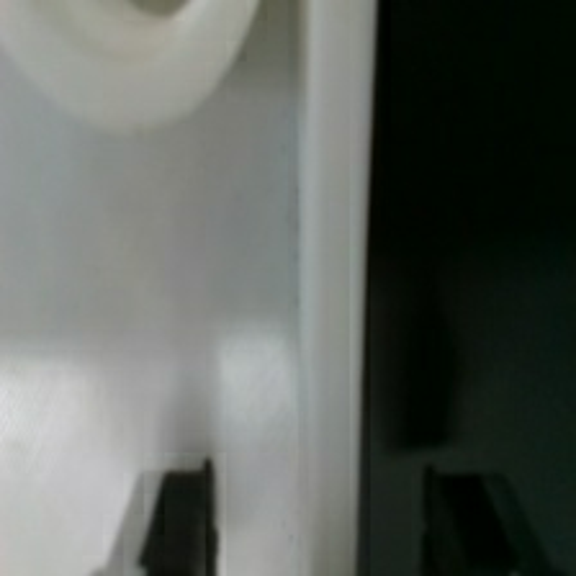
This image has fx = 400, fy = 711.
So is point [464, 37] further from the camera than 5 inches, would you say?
no

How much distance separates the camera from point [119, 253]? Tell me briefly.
3 inches.

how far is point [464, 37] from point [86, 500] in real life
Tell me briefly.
Estimated: 4 inches.

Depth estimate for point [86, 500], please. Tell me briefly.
Estimated at 4 inches.

